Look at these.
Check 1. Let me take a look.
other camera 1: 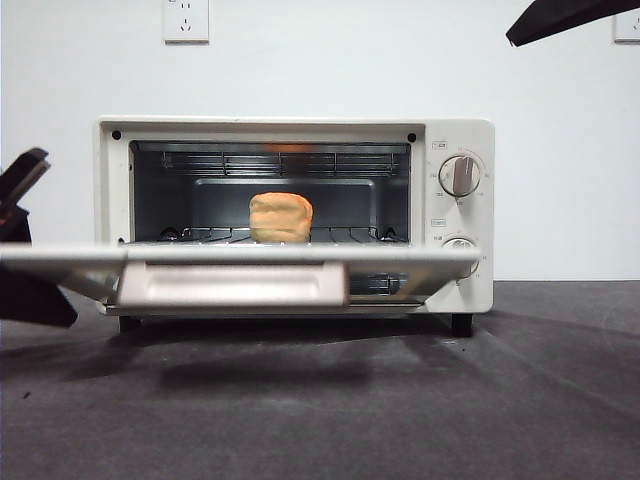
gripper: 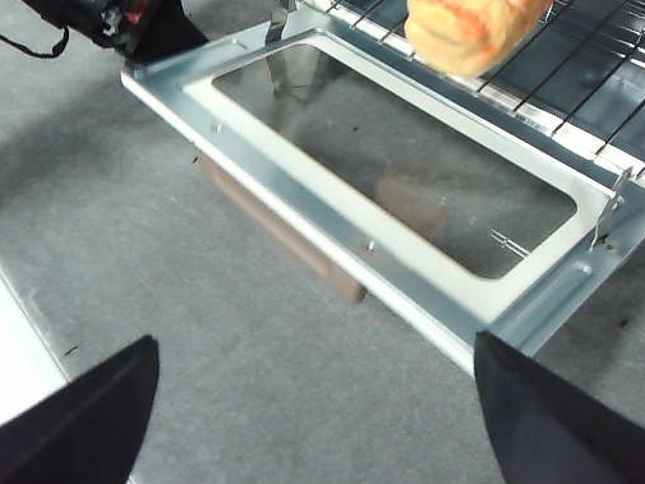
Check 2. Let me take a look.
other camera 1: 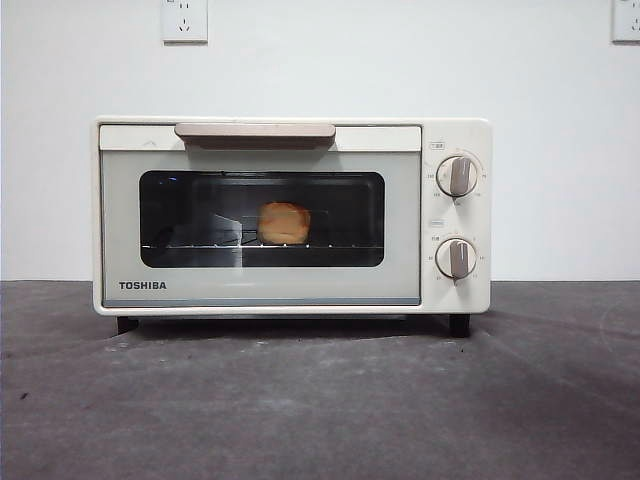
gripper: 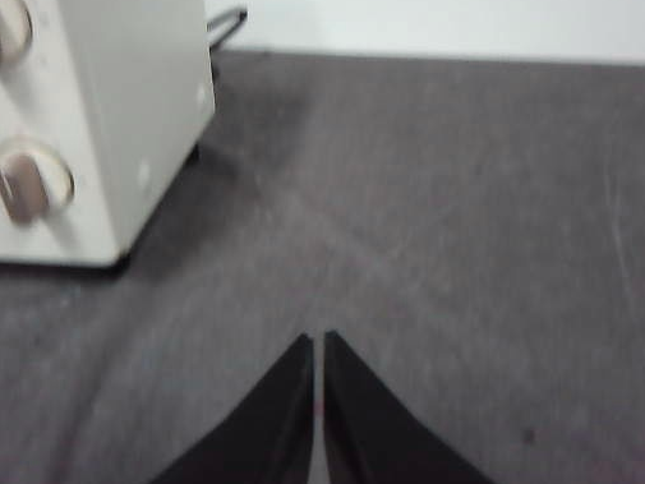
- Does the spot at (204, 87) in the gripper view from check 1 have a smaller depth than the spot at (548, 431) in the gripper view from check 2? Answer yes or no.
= no
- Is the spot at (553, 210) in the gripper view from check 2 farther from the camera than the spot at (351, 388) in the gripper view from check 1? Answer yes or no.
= yes
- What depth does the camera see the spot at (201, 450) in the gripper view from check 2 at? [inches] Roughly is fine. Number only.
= 3
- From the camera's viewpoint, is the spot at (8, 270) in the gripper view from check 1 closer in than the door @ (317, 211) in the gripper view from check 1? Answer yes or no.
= no
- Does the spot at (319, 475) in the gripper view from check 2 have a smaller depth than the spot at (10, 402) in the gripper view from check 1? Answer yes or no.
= yes
